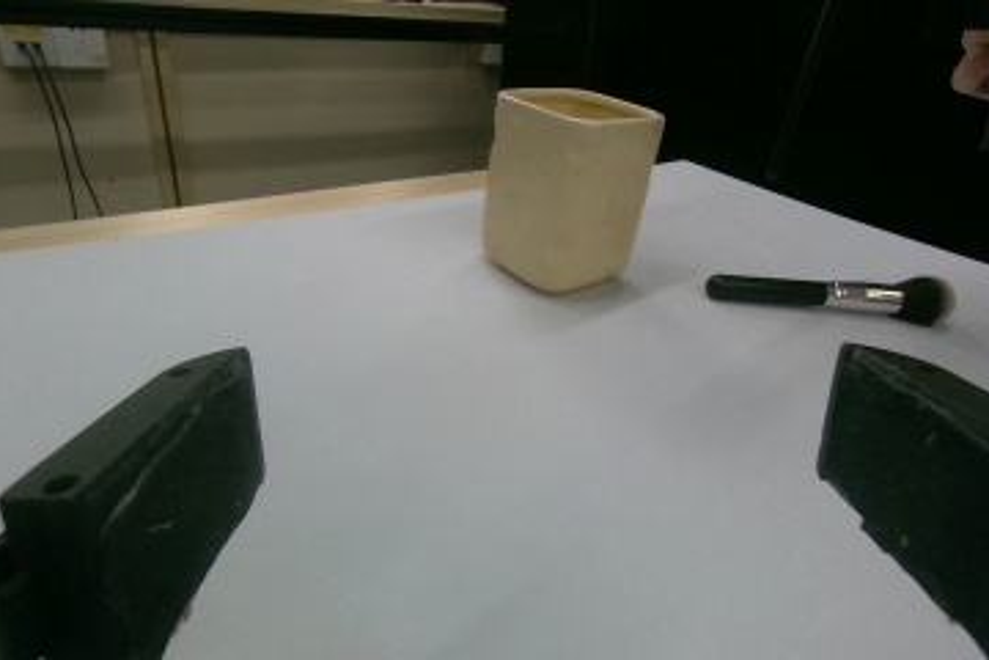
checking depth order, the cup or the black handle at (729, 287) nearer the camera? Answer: the cup
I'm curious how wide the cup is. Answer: 9.7 cm
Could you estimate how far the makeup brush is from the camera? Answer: 38.8 cm
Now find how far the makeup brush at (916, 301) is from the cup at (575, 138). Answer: 25.8 cm
